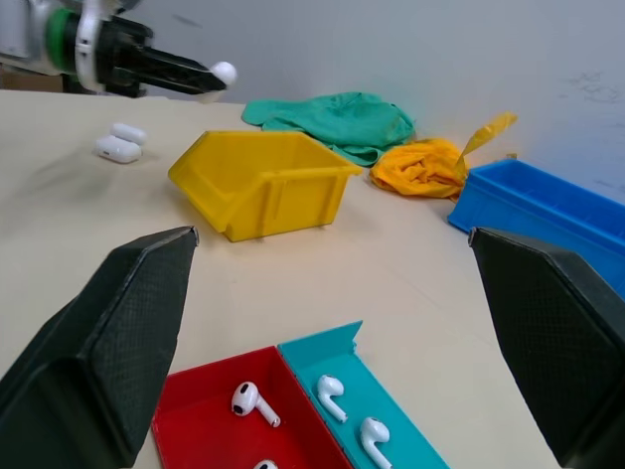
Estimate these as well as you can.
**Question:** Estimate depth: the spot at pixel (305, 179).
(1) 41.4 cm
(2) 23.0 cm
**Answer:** (1)

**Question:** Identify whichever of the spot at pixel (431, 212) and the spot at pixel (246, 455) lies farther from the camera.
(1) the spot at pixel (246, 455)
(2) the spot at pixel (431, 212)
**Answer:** (2)

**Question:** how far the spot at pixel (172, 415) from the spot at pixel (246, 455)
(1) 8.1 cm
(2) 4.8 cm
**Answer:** (2)

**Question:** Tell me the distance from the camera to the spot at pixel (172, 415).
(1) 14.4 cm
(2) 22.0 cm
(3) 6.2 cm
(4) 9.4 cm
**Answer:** (2)

